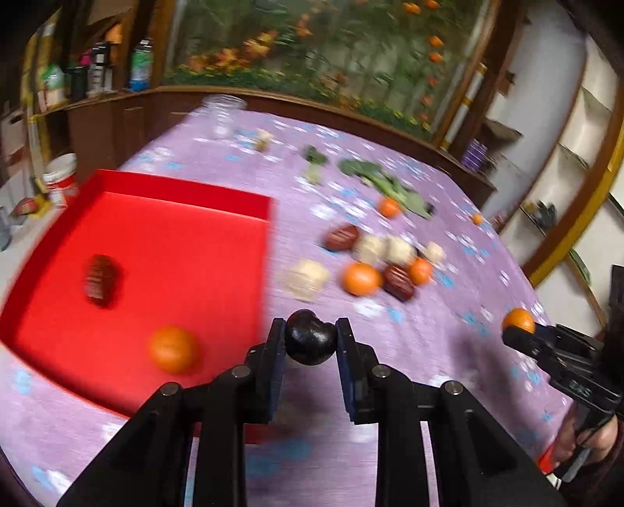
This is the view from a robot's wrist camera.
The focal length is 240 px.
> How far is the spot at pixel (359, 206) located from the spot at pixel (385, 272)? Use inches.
About 6.1 inches apart.
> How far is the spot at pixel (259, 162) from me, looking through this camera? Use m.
Depth: 0.383 metres.
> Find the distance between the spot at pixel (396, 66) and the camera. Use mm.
The depth is 995 millimetres.
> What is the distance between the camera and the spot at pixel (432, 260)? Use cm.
The spot at pixel (432, 260) sits about 32.2 centimetres away.
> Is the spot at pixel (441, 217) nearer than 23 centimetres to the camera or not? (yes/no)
No
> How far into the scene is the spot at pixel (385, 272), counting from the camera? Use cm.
The spot at pixel (385, 272) sits about 24.6 centimetres away.
